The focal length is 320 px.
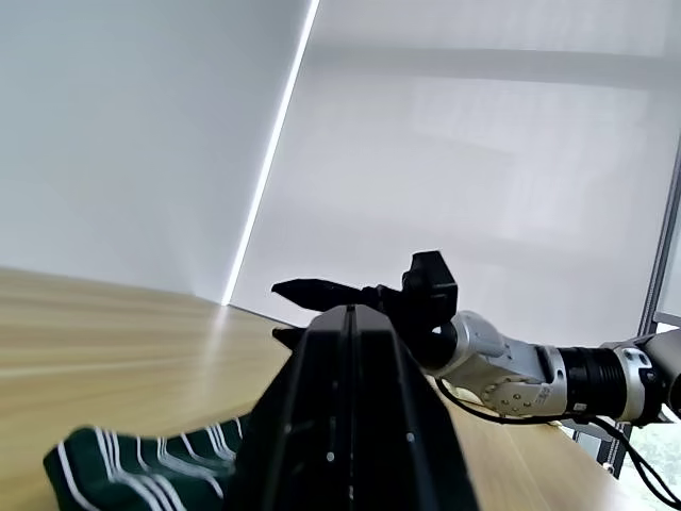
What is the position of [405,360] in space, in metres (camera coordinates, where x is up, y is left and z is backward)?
(-0.018, -0.013, -0.068)

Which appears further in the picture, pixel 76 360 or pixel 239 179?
pixel 239 179

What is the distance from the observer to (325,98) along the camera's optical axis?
3.080 feet

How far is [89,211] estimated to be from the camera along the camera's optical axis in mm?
609

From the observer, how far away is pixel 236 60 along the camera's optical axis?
0.82 metres

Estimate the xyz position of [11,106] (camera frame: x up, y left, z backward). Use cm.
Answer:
(25.2, 49.6, -46.4)

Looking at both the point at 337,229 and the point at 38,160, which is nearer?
the point at 38,160

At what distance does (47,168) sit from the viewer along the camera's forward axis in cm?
53.0

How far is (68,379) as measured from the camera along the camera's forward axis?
27.1cm

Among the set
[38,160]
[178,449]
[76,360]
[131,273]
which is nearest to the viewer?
[178,449]

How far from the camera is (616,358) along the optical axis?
0.29 m

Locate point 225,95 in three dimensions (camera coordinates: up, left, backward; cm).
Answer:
(45.9, 30.5, -81.4)

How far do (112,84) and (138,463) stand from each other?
0.67 meters

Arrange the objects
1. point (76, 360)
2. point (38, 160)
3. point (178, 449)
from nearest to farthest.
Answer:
point (178, 449), point (76, 360), point (38, 160)

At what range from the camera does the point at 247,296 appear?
0.97 metres

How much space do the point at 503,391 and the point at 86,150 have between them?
2.436 ft

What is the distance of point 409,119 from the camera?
0.88 metres

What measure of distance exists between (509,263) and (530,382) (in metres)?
0.59

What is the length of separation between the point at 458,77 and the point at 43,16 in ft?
2.83

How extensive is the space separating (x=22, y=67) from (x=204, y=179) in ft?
1.28

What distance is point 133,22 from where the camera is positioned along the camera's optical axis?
22.67 inches

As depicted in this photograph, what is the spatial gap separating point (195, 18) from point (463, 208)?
741 millimetres

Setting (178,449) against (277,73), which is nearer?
(178,449)
